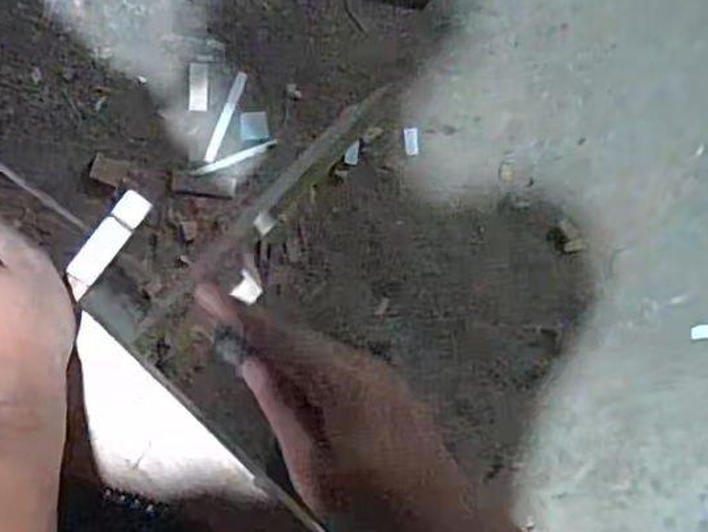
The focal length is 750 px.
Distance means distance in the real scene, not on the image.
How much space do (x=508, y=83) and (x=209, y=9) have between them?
470 millimetres

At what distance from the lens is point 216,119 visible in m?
1.104

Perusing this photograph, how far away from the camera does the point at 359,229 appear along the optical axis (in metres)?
1.162

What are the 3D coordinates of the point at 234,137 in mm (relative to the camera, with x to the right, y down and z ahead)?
(-179, -192, 1111)

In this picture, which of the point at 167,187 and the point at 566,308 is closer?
the point at 167,187

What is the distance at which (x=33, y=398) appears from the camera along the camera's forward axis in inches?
13.57

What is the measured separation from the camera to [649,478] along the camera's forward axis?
1.291 meters

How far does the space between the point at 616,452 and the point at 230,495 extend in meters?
1.000

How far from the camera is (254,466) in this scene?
0.422 meters

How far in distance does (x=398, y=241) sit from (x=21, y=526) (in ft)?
3.005

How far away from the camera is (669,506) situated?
130.6 centimetres

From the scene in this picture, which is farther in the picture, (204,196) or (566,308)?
(566,308)

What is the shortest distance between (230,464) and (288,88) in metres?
0.802

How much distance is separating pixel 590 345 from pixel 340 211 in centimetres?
45.7

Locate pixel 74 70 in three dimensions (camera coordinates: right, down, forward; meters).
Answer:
(-0.410, -0.286, 1.068)

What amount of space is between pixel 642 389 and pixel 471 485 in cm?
32.1

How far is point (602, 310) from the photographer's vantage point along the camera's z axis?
4.059 ft

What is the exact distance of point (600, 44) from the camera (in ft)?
3.965

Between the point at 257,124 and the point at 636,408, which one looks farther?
the point at 636,408

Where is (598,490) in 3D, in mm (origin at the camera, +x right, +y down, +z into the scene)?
(395, 365, 1274)

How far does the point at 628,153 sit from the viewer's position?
1.232 meters
